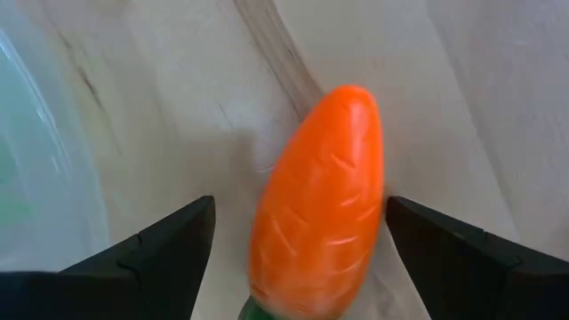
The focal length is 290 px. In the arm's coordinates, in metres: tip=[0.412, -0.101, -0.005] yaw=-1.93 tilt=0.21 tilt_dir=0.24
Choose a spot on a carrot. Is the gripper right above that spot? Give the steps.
Carrot: at (318, 209)
Going straight down, the gripper lands at: (311, 208)
Gap right in the picture: about 0.003 m
Gap up in the picture: about 0.007 m
Picture right, in the arm's axes = (cos(yaw), sin(yaw)) = (cos(-1.93), sin(-1.93)) = (-0.352, -0.936)
Picture up, in the arm's axes = (-sin(yaw), cos(yaw)) = (0.936, -0.352)
Move = gap right * picture right + gap up * picture up = 0.003 * (-0.352, -0.936) + 0.007 * (0.936, -0.352) = (0.005, -0.005) m
New position = tip + move = (0.412, -0.101) + (0.005, -0.005) = (0.417, -0.106) m
Length of the move = sqrt(0.005^2 + (-0.005)^2) = 0.007 m
Lined up (within 0.02 m)? 0.007 < 0.02, so yes
